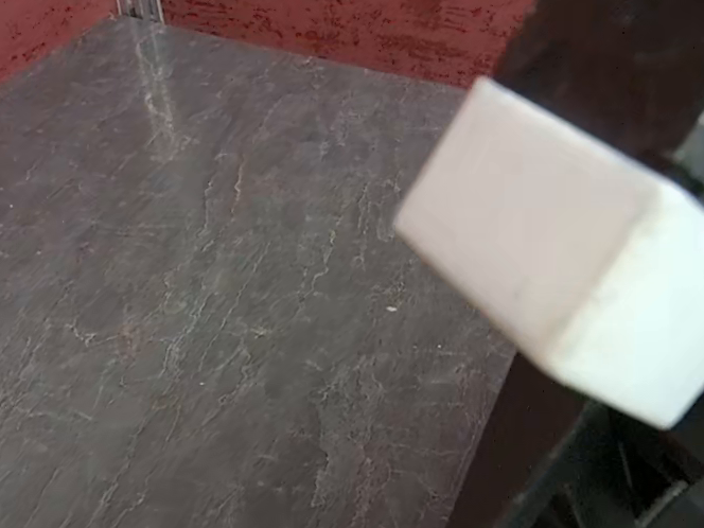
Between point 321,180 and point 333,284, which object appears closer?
point 333,284

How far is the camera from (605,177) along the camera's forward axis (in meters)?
0.068

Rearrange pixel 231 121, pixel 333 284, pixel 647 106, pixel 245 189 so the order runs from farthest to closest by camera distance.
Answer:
pixel 231 121, pixel 245 189, pixel 333 284, pixel 647 106

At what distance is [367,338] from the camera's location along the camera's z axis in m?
0.422

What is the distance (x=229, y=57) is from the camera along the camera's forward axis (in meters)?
0.693

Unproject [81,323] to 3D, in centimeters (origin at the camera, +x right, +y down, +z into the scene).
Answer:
(-16.4, 3.5, 43.2)

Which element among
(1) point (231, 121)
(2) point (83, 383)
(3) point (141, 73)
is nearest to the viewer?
(2) point (83, 383)

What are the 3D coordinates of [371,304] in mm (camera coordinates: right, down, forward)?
(12, 24, 442)

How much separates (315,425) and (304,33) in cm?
49.6

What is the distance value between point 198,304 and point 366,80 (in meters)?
0.297

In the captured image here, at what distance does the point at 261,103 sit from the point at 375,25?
0.167 m

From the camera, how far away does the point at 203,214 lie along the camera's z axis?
0.512m

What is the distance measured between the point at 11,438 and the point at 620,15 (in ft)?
1.242

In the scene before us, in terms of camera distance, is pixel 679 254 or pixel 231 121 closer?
pixel 679 254

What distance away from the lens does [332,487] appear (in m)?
0.347

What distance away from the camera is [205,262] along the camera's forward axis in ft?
1.552

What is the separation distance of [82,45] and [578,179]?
2.395ft

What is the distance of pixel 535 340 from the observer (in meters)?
0.070

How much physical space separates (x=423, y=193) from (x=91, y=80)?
646 mm

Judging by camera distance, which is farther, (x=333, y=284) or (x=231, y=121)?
(x=231, y=121)

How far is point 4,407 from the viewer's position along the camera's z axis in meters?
0.385

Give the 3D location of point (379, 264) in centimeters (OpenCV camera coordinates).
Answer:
(1.7, 0.1, 46.9)

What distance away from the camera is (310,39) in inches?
30.15
